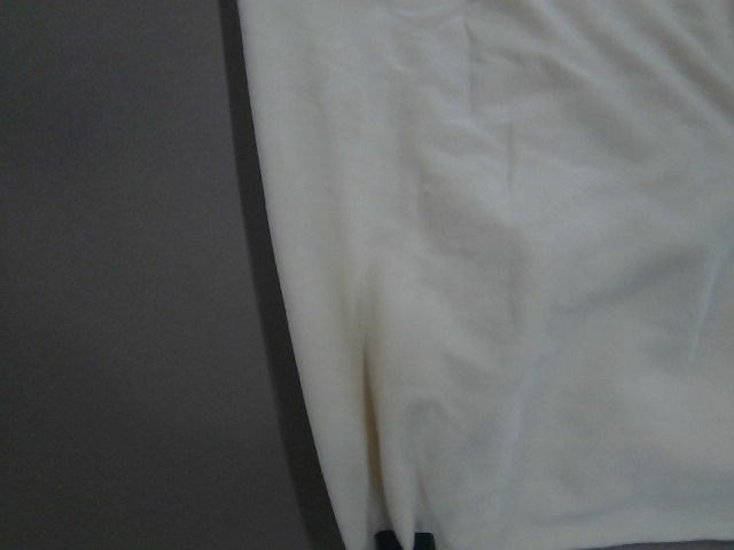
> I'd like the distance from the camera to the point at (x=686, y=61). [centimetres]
19.5 cm
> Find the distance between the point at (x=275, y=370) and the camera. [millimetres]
166 mm
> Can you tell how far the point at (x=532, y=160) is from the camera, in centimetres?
18.0 cm
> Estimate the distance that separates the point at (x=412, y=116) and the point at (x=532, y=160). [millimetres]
43 mm
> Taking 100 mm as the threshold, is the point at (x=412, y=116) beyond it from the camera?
Yes
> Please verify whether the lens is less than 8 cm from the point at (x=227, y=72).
No
